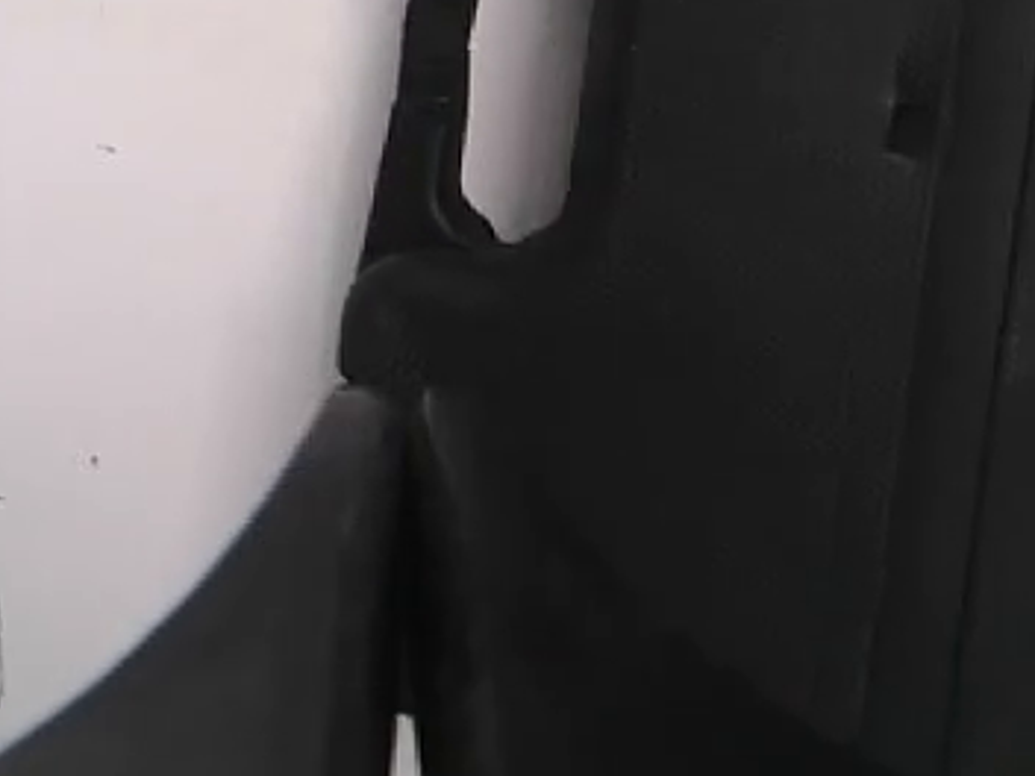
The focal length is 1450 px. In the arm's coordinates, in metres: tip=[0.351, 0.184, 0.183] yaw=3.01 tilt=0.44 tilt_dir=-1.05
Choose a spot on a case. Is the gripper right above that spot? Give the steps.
Case: pixel (854, 121)
Spot straight below the gripper: (591, 368)
Error right in the image ~ 0.043 m
Error up in the image ~ 0.044 m
Image right, in the arm's axes = (cos(yaw), sin(yaw)) = (cos(3.01), sin(3.01)) = (-0.991, 0.131)
Image up, in the arm's axes = (-sin(yaw), cos(yaw)) = (-0.131, -0.991)
Move = error right * image right + error up * image up = 0.043 * (-0.991, 0.131) + 0.044 * (-0.131, -0.991) = (-0.048, -0.038) m
Goal = tip + move = (0.351, 0.184) + (-0.048, -0.038) = (0.303, 0.146) m
Length of the move = sqrt((-0.048)**2 + (-0.038)**2) = 0.061 m
Lined up (within 0.02 m)? 0.061 >= 0.02, so no
